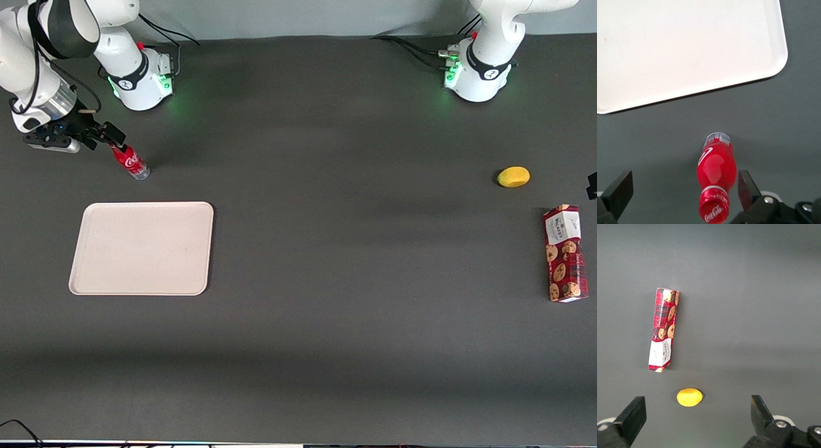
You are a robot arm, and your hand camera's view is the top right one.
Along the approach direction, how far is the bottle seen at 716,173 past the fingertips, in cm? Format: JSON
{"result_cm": 4.3}
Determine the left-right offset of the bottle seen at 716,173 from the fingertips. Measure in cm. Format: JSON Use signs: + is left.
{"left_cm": -3.3}
